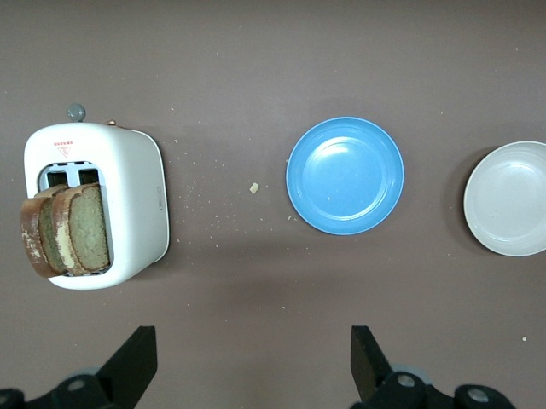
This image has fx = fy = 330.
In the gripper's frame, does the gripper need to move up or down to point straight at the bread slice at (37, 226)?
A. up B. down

A. up

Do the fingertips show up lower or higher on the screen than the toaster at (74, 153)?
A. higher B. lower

B. lower

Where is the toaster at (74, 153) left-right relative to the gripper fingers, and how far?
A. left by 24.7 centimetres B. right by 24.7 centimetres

A. left by 24.7 centimetres

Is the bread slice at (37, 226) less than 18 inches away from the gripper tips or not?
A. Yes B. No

A. Yes

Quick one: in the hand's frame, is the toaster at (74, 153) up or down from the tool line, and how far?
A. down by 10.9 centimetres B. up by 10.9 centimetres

B. up by 10.9 centimetres

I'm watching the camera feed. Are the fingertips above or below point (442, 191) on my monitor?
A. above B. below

B. below

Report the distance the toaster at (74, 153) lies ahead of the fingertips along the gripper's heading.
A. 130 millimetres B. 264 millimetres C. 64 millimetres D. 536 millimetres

B. 264 millimetres

